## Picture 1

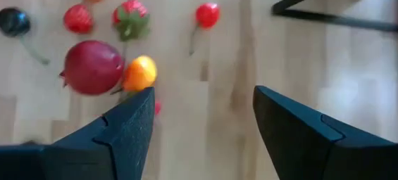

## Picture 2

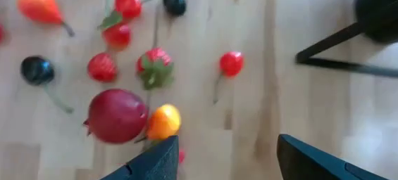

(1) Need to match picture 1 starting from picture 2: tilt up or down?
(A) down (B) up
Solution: A
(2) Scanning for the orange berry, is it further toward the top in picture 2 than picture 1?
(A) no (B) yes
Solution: A
